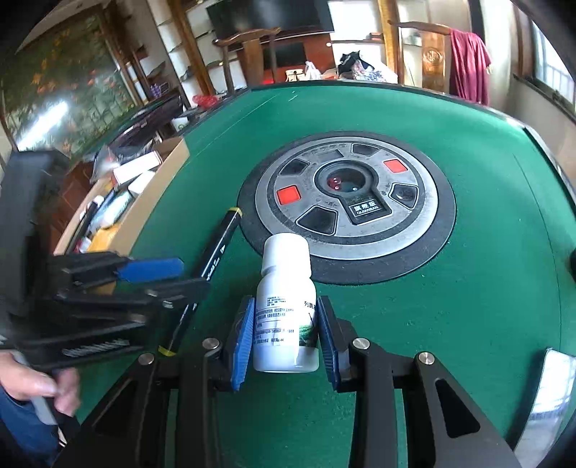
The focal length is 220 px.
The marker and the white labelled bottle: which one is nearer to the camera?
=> white labelled bottle
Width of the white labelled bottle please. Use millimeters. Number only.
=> 31
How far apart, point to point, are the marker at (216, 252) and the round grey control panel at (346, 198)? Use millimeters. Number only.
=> 127
